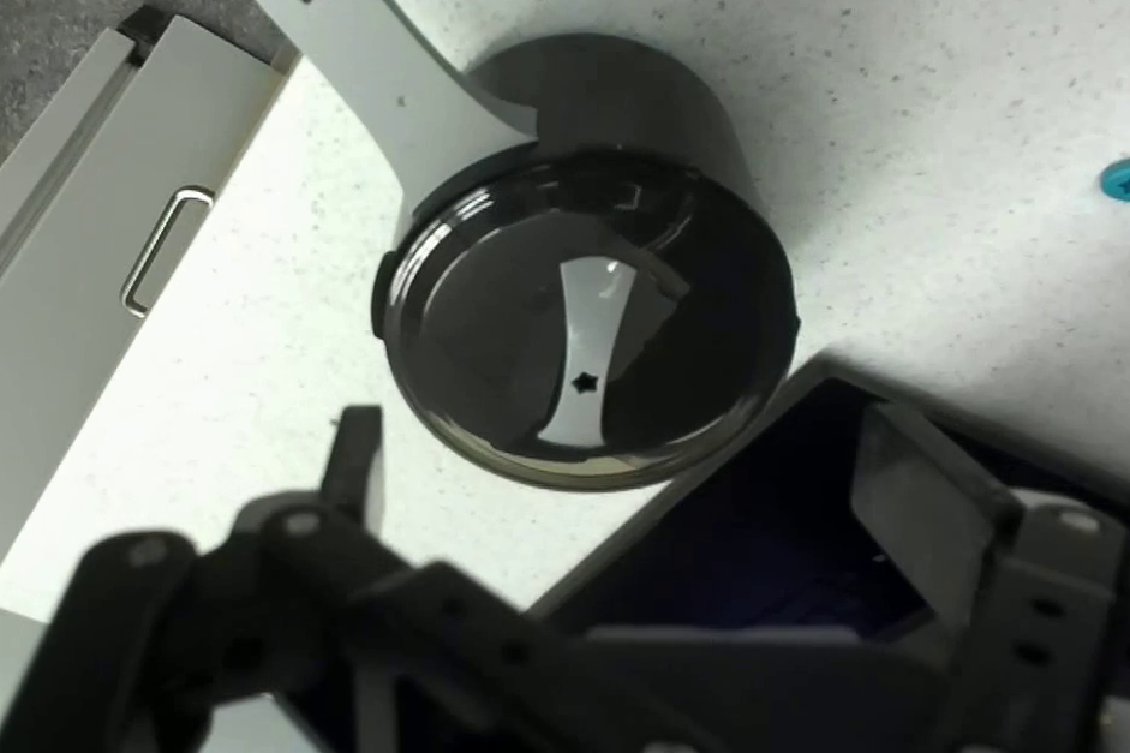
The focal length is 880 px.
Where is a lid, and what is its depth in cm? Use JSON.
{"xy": [584, 300], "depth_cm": 22.0}
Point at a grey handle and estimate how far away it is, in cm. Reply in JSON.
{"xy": [184, 198], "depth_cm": 44.8}
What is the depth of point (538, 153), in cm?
19.9
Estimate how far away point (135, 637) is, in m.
0.093
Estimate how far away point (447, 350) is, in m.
0.235
